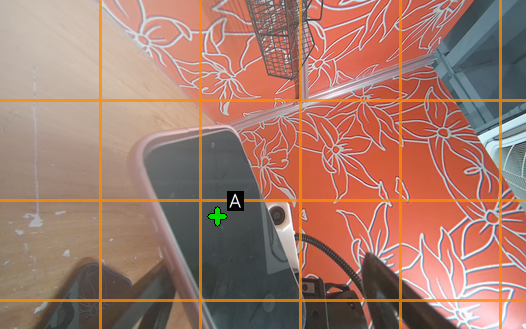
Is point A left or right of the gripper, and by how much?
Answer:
2.5 cm to the left
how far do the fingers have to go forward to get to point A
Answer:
1.1 cm
